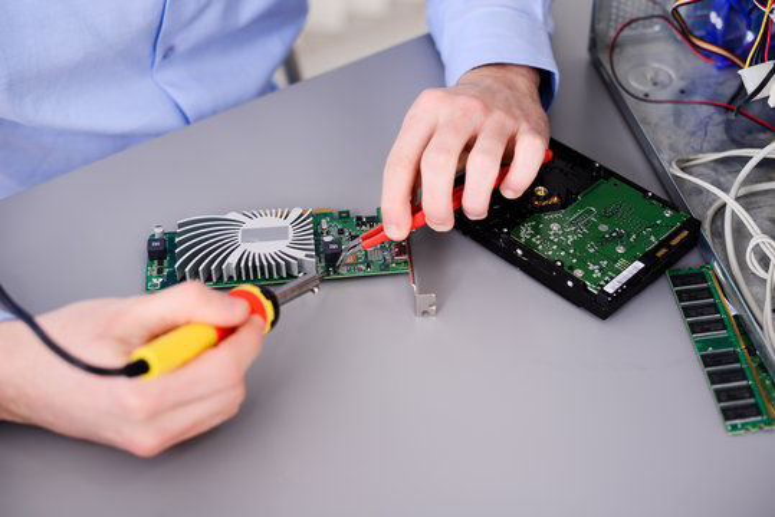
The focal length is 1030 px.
Along its longest axis, how long is the electronic component at (269, 249)? Answer: About 16.3 cm.
Determine the length of the green circuit board at (324, 234). Answer: About 16.7 cm.
Estimate the camera's range to the green circuit board at (324, 234). Answer: About 67.1 cm.
